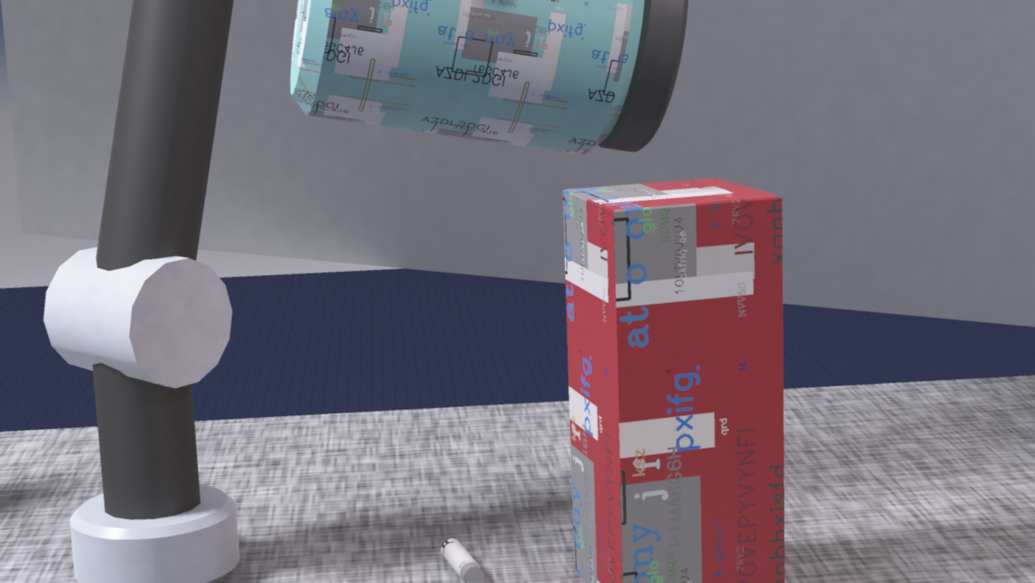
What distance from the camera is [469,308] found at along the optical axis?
191.82 inches

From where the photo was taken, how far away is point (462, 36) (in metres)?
0.567

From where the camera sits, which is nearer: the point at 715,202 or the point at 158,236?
the point at 715,202

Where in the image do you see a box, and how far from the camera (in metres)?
(676, 382), 0.790 metres

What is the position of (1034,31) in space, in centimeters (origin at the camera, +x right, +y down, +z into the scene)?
(123.1, -61.9, 428.7)

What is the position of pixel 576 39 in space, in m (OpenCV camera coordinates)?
(0.019, -0.080, 0.573)

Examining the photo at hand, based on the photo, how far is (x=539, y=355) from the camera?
4309 millimetres

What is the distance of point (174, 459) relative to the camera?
862 millimetres

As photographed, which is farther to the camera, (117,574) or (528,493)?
(528,493)

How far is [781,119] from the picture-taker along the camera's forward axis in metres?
4.700

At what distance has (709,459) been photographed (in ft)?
2.628

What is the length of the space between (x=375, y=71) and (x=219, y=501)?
37.3cm

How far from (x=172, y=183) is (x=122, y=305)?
6.3 cm

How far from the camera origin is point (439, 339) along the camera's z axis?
14.832ft

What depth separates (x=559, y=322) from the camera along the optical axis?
15.310 ft

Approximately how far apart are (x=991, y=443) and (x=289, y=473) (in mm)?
411

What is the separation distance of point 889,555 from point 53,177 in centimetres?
574.5

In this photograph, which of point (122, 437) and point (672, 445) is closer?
point (672, 445)
